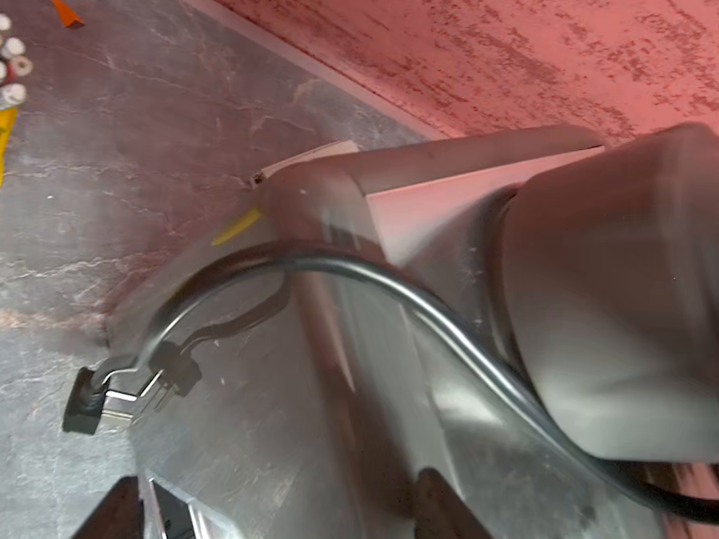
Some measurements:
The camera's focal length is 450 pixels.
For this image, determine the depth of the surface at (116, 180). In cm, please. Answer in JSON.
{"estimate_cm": 32.7}
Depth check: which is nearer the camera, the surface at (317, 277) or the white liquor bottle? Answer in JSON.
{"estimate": null}
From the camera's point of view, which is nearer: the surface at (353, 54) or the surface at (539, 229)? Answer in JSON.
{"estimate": "surface at (539, 229)"}
